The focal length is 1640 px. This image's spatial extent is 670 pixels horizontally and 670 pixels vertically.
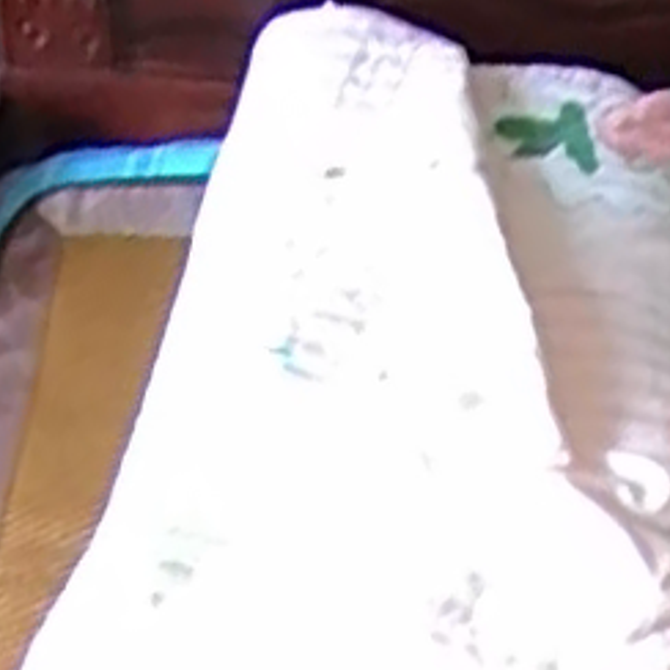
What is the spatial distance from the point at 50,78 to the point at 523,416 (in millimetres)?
480

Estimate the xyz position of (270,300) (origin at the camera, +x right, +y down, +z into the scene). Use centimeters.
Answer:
(-4.1, -2.1, 103.7)

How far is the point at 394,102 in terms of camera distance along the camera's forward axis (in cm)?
112.0

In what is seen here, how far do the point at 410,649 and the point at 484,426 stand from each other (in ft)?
0.516

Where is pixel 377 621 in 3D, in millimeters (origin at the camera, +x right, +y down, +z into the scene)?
(24, 161, 909)

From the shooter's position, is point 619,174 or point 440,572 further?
point 619,174

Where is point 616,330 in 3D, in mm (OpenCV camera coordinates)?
(173, -2, 1012)

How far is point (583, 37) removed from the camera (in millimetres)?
1315

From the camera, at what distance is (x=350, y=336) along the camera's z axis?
1030mm

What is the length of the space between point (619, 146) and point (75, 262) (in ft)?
1.353

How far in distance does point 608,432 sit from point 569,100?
267 mm

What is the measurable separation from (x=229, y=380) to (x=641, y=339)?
25.5cm

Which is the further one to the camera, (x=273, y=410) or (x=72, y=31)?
(x=72, y=31)

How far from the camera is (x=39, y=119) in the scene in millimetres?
1279

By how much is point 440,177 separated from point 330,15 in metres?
0.163

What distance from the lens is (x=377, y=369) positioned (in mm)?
1013

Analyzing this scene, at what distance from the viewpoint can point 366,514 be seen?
95.7cm

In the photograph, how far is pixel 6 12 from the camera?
4.006 feet

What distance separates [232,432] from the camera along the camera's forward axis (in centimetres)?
98.8

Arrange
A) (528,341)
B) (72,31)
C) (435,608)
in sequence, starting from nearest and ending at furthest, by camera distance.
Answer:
1. (435,608)
2. (528,341)
3. (72,31)

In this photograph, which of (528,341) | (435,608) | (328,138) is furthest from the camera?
(328,138)

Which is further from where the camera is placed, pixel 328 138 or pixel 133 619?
pixel 328 138

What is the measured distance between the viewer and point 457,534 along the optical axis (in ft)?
3.103
